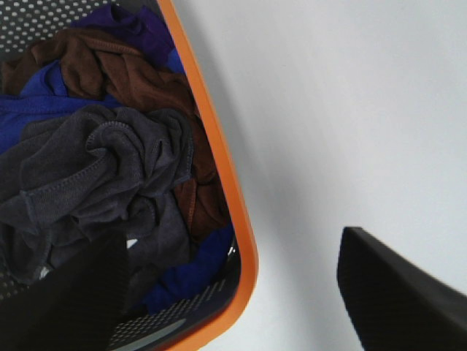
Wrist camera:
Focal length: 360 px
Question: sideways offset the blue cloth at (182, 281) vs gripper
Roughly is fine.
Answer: 5 cm left

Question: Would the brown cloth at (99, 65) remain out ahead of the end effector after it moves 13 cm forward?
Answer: yes

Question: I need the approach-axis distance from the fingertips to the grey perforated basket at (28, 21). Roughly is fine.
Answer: 34 cm

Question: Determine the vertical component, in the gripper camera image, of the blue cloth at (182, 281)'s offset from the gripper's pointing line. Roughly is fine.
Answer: 17 cm down

